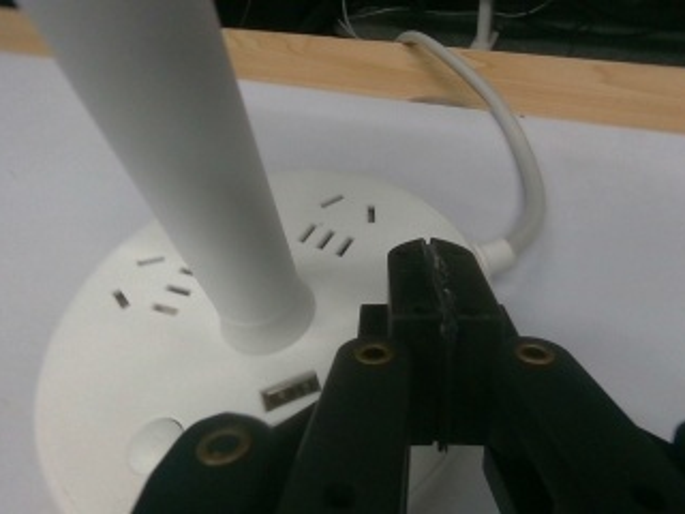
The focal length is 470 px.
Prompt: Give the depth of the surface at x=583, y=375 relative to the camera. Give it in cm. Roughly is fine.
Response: About 6 cm.

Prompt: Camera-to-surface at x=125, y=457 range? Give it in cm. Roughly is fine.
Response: About 10 cm.

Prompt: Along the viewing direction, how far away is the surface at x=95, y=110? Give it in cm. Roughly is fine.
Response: About 7 cm.

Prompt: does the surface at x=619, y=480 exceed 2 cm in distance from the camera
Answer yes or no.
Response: Yes.

